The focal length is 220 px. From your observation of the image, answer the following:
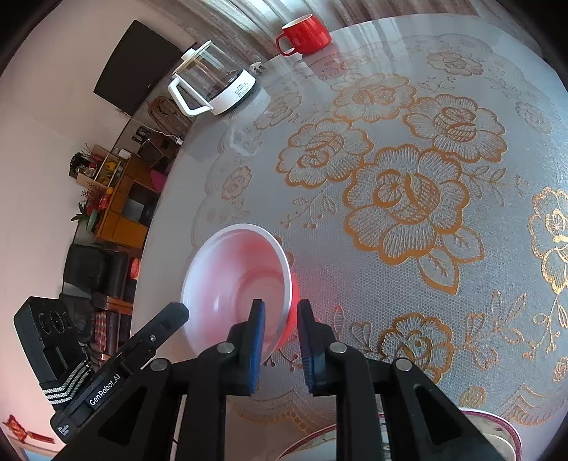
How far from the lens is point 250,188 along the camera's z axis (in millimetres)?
263

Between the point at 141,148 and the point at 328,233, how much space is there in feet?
9.11

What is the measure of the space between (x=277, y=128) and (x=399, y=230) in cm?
22.7

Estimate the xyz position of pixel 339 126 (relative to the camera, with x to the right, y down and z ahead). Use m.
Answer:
(0.070, -0.139, 0.215)

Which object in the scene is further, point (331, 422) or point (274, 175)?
point (274, 175)

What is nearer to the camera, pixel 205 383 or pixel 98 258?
pixel 205 383

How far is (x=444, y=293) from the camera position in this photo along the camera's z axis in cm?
11.3

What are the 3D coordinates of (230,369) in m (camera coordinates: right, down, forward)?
(-0.019, 0.048, 0.077)

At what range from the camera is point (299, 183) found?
0.22 meters

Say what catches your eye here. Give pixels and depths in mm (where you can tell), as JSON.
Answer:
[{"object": "wooden cabinet", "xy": [124, 199], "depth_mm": 2196}, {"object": "dark TV", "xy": [137, 66]}, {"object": "patterned plate", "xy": [493, 436]}, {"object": "big counter", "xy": [462, 319]}]

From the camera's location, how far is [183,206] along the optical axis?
0.36 meters

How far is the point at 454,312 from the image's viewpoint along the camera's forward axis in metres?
0.10

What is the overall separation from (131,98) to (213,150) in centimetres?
212.9

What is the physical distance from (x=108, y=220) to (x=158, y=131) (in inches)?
46.28

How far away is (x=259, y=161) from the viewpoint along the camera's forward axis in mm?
274

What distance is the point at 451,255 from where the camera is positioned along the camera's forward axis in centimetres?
11.7

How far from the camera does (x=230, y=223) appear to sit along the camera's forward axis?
0.865 ft

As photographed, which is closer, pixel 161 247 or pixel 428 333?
pixel 428 333
